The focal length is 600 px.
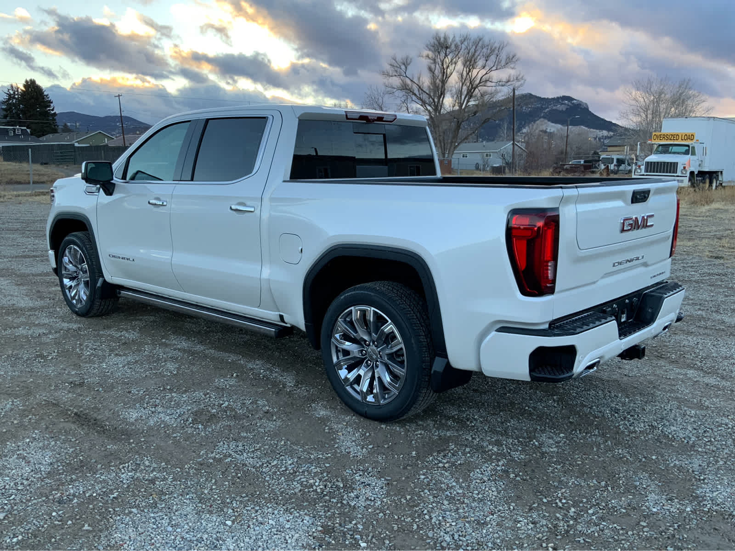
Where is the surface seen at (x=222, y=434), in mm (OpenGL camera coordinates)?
(-868, -947, -3568)

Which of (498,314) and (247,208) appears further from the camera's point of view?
(247,208)

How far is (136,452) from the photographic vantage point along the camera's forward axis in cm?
334

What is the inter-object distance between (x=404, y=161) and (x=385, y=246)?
1918 millimetres

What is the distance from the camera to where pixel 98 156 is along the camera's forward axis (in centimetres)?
4744

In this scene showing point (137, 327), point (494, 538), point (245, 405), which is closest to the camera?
point (494, 538)

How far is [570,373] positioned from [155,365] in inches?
127

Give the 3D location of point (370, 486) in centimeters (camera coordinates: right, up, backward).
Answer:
(1, -106, -301)

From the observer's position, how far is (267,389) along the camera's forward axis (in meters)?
4.25

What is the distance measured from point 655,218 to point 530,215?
1219mm

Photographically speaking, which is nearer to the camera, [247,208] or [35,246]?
[247,208]

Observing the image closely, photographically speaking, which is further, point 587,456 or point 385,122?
point 385,122

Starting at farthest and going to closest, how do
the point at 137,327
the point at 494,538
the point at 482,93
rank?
the point at 482,93 > the point at 137,327 > the point at 494,538

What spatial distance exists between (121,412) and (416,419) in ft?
6.24

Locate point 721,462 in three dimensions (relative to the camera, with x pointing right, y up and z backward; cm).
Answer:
(191, -101, -323)

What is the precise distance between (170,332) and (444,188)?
350 cm

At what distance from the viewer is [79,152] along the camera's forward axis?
49.9m

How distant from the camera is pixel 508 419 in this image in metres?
3.79

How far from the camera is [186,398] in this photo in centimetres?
408

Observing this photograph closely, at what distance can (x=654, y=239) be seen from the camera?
3.66 meters

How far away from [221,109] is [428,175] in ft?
6.17

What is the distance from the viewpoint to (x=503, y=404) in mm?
4027

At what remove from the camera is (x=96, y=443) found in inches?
135
